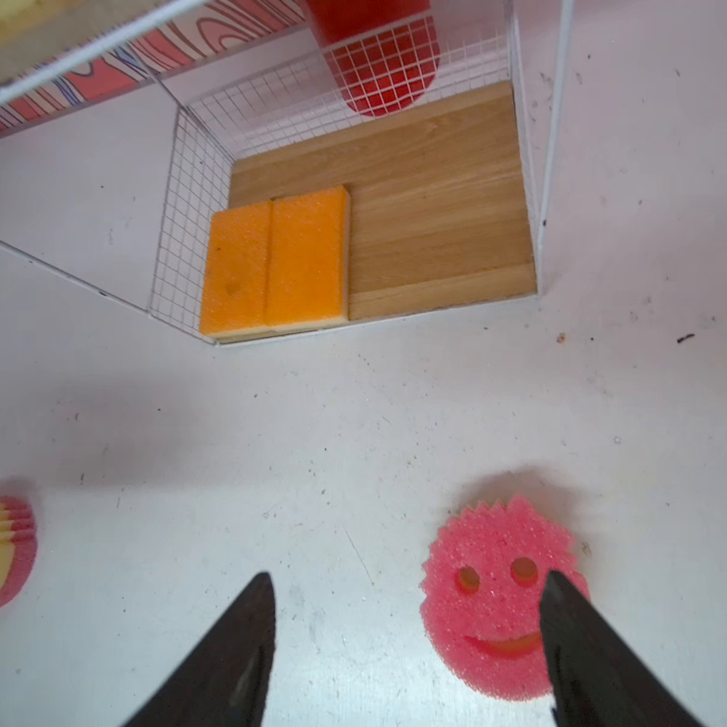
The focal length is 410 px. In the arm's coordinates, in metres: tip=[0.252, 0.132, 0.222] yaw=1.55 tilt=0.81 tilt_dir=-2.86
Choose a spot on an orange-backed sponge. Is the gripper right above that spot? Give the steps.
Orange-backed sponge: pixel (240, 228)
Going straight down, the gripper lands at: (482, 529)
Error right in the image ≈ -0.205 m
Error up in the image ≈ 0.242 m
Image right, in the arm's axes = (cos(yaw), sin(yaw)) = (cos(1.55), sin(1.55)) = (0.021, 1.000)
Image up, in the arm's axes = (-sin(yaw), cos(yaw)) = (-1.000, 0.021)
Move = error right × image right + error up × image up = -0.205 × (0.021, 1.000) + 0.242 × (-1.000, 0.021) = (-0.246, -0.200) m
Goal = tip + move = (0.252, 0.132) + (-0.246, -0.200) = (0.006, -0.068) m
Distance to move = √((-0.246)² + (-0.200)²) = 0.317 m
Lined up (within 0.02 m)? 0.317 ≥ 0.02, so no
